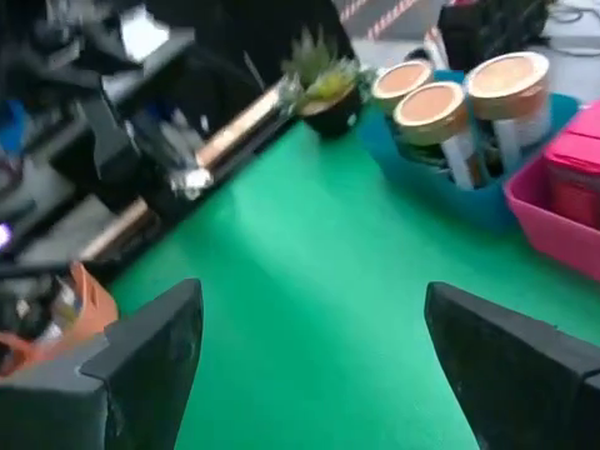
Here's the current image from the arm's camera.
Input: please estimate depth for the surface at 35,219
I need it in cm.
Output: ~90.4 centimetres
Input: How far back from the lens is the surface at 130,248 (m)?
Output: ~0.669 metres
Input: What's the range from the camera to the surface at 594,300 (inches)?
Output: ~12.4 inches
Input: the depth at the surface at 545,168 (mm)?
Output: ~337 millimetres
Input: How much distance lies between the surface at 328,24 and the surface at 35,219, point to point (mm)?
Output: ~2028 millimetres
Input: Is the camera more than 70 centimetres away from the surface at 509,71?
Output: No
